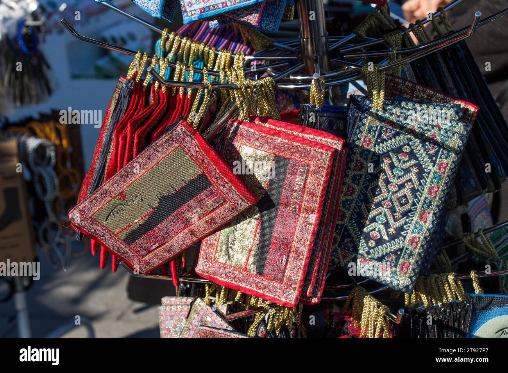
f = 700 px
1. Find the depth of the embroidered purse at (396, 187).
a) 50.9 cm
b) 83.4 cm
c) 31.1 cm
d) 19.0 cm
a
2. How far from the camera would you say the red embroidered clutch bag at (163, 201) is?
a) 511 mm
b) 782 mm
a
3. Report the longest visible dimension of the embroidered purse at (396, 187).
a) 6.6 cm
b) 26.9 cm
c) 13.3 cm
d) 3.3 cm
c
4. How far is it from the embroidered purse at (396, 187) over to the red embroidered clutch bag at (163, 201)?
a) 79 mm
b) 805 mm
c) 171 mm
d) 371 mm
c
